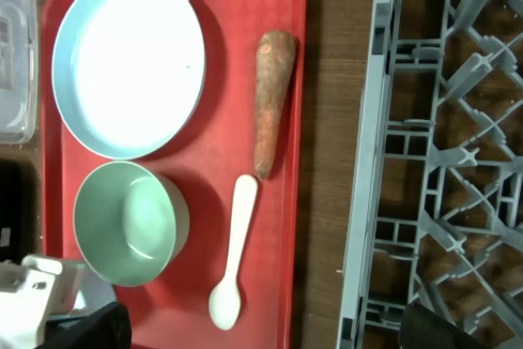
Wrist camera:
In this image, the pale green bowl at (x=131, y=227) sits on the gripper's left.
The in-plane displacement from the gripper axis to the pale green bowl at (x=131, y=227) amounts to 149 millimetres left and 121 millimetres down.
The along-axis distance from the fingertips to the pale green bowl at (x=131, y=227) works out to 257 millimetres.
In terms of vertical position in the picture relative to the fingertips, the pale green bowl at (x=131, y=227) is further up.
